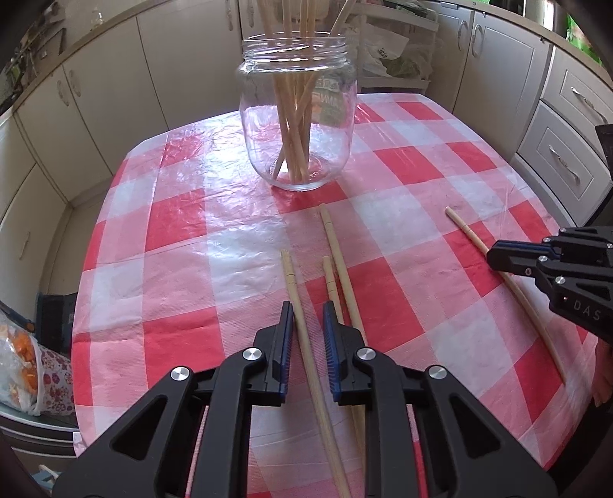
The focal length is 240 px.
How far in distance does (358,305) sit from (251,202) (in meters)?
0.112

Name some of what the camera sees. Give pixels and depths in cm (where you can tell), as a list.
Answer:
- red-and-white checked tablecloth (214, 245): 15.8 cm
- glass jar (297, 126)

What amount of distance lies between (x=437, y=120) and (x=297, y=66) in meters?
0.275

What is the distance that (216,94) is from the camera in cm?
75.4

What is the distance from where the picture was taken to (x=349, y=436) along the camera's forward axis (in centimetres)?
9.0

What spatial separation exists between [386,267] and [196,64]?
3.174 feet

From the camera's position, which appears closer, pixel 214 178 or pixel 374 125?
pixel 214 178

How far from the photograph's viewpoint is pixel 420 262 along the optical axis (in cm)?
14.8

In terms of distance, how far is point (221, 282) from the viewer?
0.142 m

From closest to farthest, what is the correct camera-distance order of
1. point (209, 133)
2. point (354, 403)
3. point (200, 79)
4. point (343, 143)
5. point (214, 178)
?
point (354, 403), point (343, 143), point (214, 178), point (209, 133), point (200, 79)

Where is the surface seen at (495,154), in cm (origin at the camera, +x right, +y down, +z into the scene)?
(26.7, -13.3, 23.0)

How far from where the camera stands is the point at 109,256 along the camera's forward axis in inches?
5.95

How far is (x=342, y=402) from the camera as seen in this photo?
6.7 cm

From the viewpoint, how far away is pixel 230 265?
0.149 metres

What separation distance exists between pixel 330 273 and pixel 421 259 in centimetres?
6.5

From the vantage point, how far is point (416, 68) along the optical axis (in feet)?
1.989

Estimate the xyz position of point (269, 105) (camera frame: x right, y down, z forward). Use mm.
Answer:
(-21, -85, 120)

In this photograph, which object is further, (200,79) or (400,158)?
(200,79)
